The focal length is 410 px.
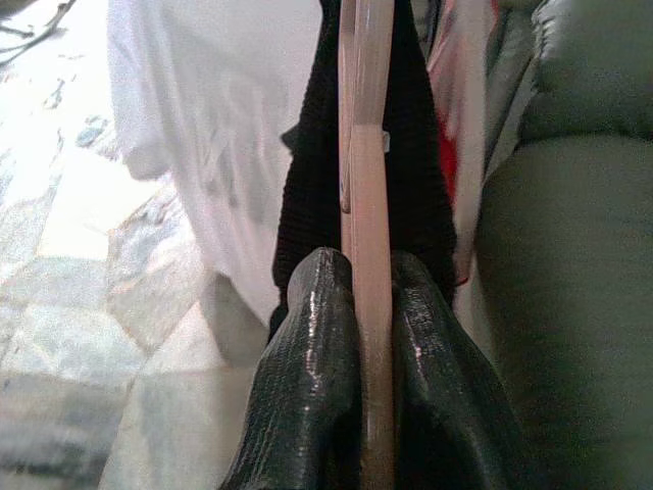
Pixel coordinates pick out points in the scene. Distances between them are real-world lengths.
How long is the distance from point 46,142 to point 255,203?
96.1cm

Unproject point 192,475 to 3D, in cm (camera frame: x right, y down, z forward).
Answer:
(-22.1, 39.1, 68.5)

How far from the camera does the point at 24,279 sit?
2.999 ft

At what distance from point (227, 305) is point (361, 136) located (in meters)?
0.837

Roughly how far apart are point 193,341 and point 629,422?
70.8 centimetres

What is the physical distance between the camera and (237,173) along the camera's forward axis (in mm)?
587

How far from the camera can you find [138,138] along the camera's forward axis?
619mm

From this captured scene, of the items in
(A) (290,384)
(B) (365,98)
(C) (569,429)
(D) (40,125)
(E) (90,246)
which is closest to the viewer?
(A) (290,384)

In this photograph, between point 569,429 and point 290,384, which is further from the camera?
point 569,429

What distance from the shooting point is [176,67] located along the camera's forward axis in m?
0.534

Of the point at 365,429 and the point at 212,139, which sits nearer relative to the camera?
the point at 365,429

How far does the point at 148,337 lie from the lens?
832 millimetres

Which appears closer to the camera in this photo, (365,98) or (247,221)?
(365,98)

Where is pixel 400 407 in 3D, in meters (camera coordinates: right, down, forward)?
(0.011, 0.025, 0.061)

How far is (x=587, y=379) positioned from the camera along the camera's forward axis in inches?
15.62

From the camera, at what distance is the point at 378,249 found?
75 millimetres

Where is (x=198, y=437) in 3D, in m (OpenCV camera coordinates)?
(-0.222, 0.345, 0.721)

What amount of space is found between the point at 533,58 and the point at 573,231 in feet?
0.848

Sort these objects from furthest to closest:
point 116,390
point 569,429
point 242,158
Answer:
point 116,390 → point 242,158 → point 569,429

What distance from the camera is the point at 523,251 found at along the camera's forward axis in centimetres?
52.3

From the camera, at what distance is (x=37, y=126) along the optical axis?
4.106 ft

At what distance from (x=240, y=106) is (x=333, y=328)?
1.549 feet

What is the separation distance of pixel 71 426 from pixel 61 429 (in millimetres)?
17
